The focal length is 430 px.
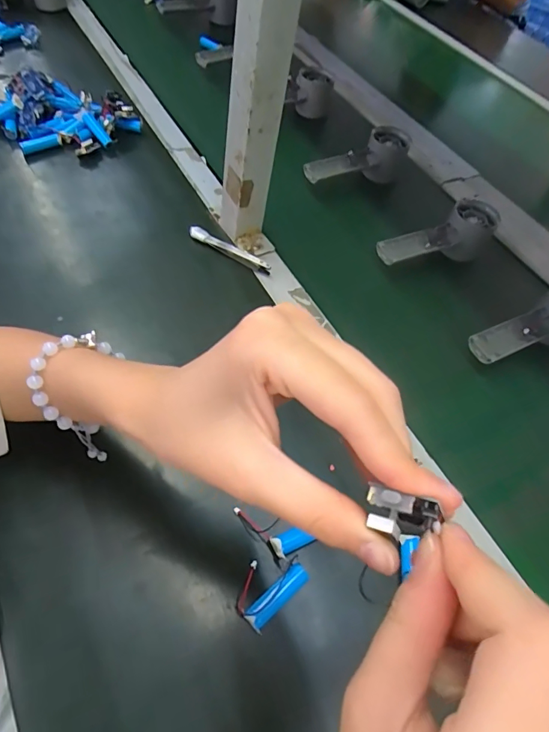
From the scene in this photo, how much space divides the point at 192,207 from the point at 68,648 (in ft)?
1.449

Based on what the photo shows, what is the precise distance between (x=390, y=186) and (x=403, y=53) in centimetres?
113.0

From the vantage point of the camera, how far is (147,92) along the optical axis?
2.174 feet

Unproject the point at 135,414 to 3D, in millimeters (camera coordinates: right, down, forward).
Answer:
(-60, 21, 182)

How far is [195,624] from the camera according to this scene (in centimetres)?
30.2

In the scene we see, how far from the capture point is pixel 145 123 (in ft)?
1.996

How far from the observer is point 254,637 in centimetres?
29.9

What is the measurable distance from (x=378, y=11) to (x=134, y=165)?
126.6 cm

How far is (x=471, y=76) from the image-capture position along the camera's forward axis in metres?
1.375

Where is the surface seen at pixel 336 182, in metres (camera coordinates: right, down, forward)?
(0.086, -0.255, 0.592)

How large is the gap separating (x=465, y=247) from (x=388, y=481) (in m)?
0.478

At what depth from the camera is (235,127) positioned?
408 mm

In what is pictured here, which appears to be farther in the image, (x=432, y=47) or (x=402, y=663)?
(x=432, y=47)

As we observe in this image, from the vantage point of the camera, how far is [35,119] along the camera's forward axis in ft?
1.841

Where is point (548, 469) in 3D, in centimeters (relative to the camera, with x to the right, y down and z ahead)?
(25.0, 9.4, 38.9)

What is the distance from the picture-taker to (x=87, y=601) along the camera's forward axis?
0.300 meters

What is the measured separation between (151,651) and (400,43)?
1709mm

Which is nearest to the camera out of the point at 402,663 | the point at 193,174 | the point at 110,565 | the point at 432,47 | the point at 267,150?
the point at 402,663

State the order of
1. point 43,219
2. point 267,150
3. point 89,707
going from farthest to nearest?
1. point 43,219
2. point 267,150
3. point 89,707

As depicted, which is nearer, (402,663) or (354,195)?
(402,663)

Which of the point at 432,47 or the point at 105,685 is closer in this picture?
the point at 105,685

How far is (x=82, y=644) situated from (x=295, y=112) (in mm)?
764

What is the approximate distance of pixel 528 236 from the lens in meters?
0.604
